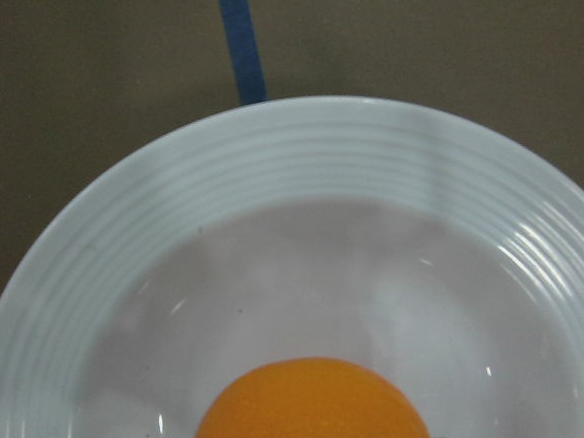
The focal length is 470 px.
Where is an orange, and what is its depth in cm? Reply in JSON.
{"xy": [301, 401], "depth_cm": 13.6}
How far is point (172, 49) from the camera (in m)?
0.166
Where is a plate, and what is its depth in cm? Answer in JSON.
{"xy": [384, 235], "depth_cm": 15.0}
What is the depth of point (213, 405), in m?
0.153
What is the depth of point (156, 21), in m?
0.165
